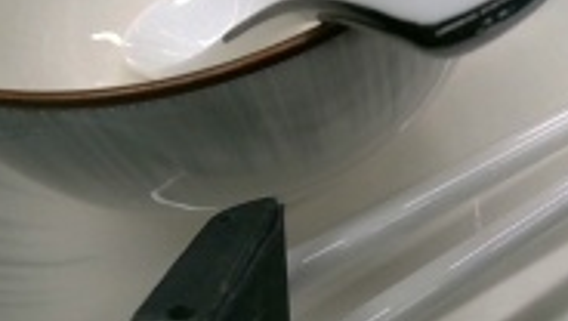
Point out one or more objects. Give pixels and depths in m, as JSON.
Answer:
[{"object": "plate", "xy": [54, 304], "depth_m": 0.147}, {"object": "bowl", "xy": [100, 10], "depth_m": 0.160}]

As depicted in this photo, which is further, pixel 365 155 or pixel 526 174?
pixel 526 174

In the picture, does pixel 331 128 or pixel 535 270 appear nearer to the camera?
pixel 331 128

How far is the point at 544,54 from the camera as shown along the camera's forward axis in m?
0.163

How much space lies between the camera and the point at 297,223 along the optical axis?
0.151m

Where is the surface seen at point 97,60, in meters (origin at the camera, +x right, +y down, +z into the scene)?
(-0.039, -0.021, 0.155)

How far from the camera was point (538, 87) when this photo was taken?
158mm

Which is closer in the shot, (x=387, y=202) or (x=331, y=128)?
(x=331, y=128)

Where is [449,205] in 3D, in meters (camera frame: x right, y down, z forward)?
(0.036, 0.010, 0.144)

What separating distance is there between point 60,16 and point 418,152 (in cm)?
8.3

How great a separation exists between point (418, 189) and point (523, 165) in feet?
0.081

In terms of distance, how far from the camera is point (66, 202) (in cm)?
16.5

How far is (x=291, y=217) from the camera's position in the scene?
0.501 feet

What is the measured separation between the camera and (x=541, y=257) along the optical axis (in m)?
0.131

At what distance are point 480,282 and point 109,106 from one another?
8.0cm

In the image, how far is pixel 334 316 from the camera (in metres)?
0.135

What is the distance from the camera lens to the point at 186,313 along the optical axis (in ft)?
0.226

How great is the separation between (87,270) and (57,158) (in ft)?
0.186
